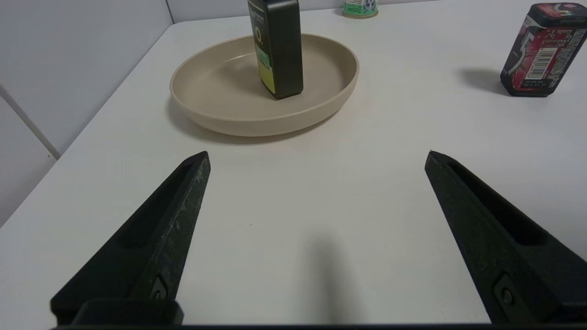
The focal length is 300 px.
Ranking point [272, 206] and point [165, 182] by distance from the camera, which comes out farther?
point [272, 206]
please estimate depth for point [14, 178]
26.0 cm
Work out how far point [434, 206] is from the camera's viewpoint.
22.2 cm
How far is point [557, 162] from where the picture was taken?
24.4 cm
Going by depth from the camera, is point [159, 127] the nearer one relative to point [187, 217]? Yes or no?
no
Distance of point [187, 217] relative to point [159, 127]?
26.4 cm
